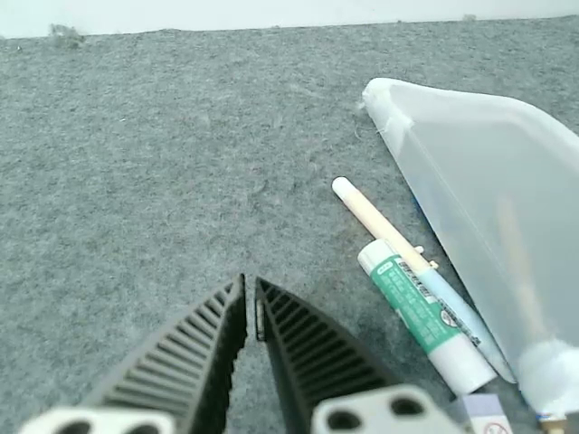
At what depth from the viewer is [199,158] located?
0.300m

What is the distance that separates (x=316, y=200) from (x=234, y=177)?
0.061 meters

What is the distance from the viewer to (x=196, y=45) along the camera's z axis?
0.393 metres

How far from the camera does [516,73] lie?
0.360 m

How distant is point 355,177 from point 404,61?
6.03 inches

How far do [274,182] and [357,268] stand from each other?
0.088m

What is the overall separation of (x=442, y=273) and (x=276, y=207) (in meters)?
0.111

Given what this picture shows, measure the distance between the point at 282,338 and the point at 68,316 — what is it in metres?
0.174

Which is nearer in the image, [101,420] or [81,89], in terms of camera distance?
[101,420]

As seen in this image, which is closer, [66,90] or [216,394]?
[216,394]

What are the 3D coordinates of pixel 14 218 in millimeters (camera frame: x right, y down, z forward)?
(-181, -2, 269)

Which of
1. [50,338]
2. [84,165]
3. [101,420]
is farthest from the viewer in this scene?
[84,165]

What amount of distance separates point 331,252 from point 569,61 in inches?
12.39

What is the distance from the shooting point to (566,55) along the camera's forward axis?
0.381m

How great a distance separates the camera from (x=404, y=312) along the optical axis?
205 millimetres

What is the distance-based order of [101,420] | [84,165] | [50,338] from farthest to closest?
1. [84,165]
2. [50,338]
3. [101,420]

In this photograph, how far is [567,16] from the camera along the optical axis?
1.397 ft

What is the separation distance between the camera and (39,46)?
0.407 metres

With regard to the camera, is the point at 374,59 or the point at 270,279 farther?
the point at 374,59

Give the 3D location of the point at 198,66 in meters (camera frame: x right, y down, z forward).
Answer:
(-0.082, -0.140, 0.371)

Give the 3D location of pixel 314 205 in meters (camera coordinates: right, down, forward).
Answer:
(0.017, -0.010, 0.271)

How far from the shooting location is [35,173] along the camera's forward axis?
294 mm

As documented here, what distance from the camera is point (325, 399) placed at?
0.080 m
